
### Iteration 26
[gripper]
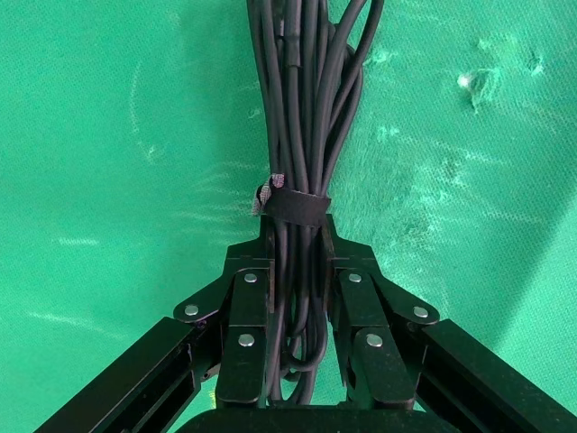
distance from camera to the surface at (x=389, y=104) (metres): 0.15
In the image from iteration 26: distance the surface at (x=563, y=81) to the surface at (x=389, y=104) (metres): 0.06

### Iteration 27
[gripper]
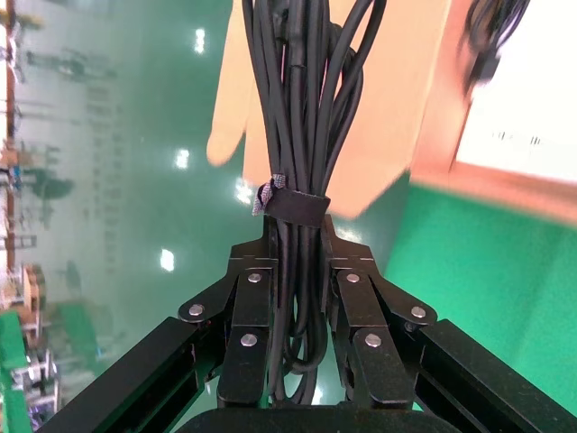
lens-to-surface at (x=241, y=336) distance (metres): 0.10
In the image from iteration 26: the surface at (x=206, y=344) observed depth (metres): 0.11
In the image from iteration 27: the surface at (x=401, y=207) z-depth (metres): 0.32
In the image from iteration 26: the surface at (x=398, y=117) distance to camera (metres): 0.15
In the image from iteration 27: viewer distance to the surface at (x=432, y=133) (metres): 0.28
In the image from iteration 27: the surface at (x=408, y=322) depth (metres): 0.11
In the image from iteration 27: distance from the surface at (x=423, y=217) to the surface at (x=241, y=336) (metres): 0.24
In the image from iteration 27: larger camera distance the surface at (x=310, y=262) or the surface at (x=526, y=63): surface at (x=526, y=63)
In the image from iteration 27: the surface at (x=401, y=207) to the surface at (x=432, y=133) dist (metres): 0.07
